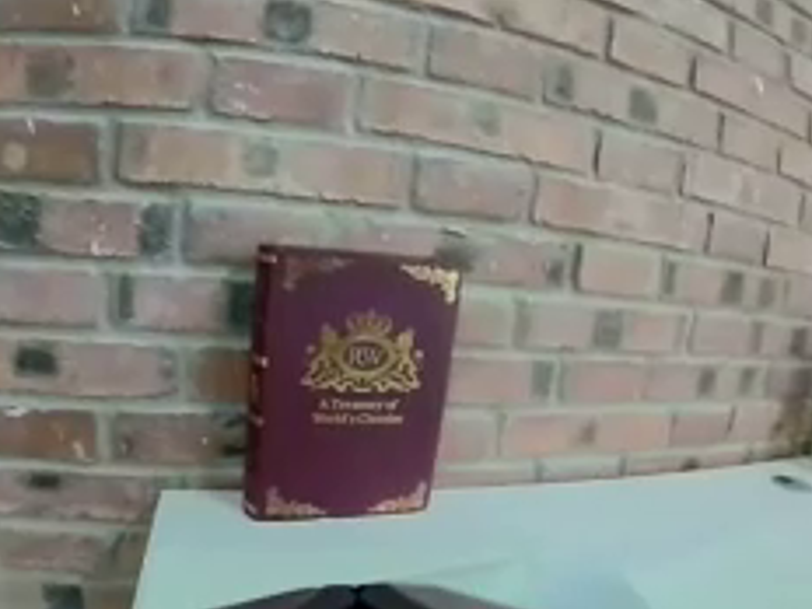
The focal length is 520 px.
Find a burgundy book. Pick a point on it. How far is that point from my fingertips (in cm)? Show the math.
Where the fingertips would meet: pixel (375, 557), depth ≈ 11.0 cm
Burgundy book: pixel (351, 334), depth ≈ 39.7 cm
Forward = object depth − fingertip depth = 39.7 − 11.0 = 28.7 cm
Right of the fingertips ≈ 0.2 cm
Down from the fingertips ≈ -3.9 cm
Total distance = √(forward² + right² + down²) = √(28.7² + 0.2² + (-3.9)²) = 29.0 cm
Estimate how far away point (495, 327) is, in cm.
48.0
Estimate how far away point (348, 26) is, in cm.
40.0
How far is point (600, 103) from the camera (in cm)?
46.1
